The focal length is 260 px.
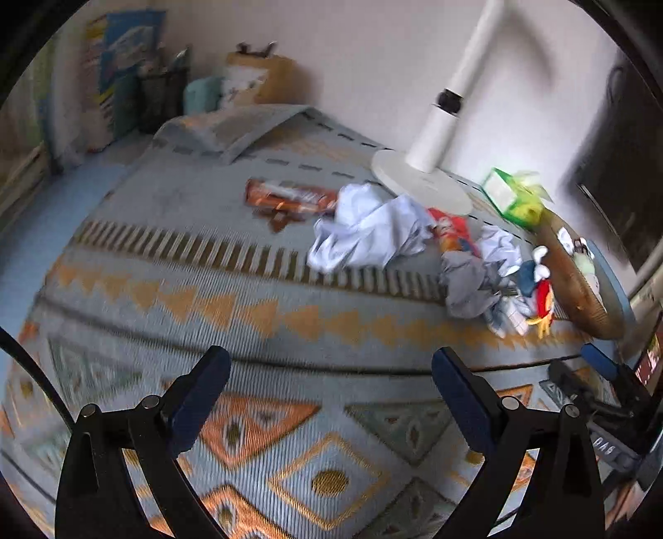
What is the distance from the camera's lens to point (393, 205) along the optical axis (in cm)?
18.9

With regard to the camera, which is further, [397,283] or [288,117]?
[288,117]

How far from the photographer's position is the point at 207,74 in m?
0.265

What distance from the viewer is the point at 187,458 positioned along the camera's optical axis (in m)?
0.083

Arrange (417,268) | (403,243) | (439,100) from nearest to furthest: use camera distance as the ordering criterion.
(403,243) < (417,268) < (439,100)

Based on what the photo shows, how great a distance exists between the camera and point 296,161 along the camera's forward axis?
0.901 ft

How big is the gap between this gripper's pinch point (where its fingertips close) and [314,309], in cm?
3.2

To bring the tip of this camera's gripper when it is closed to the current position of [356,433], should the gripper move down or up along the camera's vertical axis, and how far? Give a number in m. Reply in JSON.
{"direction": "down", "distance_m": 0.047}

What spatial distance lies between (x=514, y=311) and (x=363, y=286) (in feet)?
0.527

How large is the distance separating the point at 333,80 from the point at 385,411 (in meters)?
0.406

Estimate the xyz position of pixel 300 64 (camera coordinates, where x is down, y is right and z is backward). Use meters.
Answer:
(-0.309, -0.042, -0.276)

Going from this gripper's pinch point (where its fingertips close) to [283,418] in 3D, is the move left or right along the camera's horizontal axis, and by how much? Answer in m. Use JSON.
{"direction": "left", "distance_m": 0.022}

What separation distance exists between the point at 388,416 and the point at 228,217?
0.589 ft

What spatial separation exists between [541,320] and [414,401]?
0.550 feet

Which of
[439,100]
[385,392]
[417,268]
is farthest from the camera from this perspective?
[439,100]

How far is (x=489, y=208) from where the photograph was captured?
14.58 inches

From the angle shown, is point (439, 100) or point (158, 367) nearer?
point (158, 367)

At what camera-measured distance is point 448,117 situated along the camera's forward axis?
0.256 m

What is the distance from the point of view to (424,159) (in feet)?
1.020

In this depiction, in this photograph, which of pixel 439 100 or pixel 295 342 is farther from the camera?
pixel 439 100

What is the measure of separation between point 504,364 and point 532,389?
0.150 ft

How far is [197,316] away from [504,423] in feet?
0.499

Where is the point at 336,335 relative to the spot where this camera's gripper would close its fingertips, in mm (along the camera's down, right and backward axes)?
(1, 5, -19)

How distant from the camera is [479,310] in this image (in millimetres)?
175

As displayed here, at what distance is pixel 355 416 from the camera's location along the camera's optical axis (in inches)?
4.75

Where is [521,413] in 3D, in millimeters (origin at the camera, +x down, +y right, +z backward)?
(43, 61, -54)

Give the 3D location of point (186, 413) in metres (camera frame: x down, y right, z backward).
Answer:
(0.044, -0.045, -0.063)
